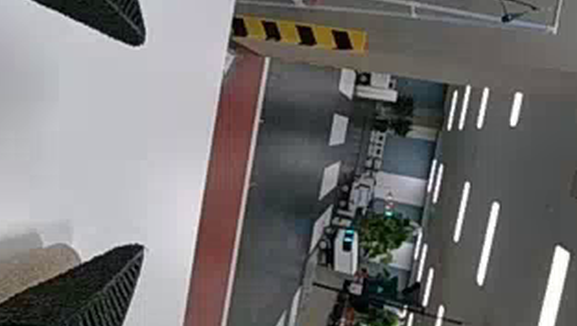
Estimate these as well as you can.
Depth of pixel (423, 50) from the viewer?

1.87 metres

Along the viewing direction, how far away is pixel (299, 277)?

6.27 metres

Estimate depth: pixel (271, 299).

4.85 metres

